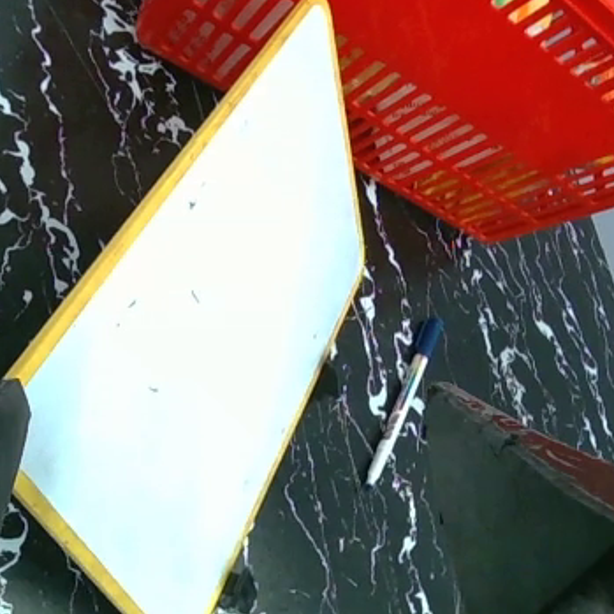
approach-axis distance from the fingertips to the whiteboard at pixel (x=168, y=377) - 8 cm.
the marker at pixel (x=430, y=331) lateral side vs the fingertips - Right.
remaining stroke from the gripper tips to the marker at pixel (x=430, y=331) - 26 cm.
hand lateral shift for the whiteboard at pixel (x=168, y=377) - Left by 2 cm.
